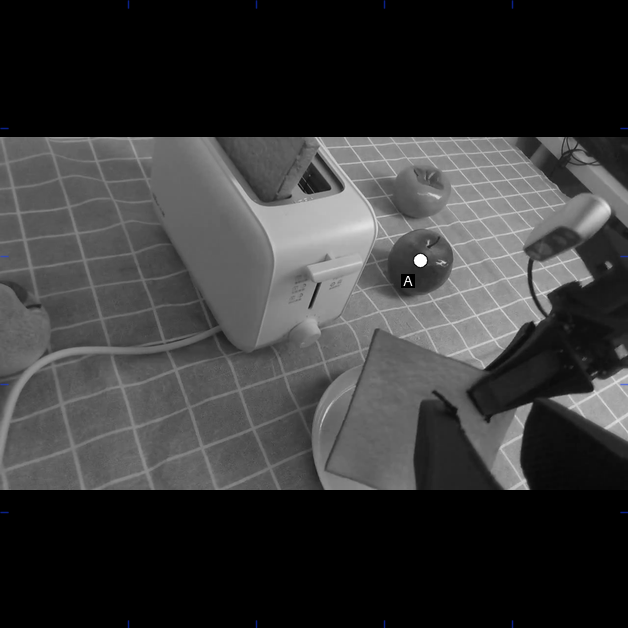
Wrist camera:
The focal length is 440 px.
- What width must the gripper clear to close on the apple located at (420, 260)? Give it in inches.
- 3.2 in
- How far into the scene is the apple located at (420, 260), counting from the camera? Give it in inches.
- 20.9 in
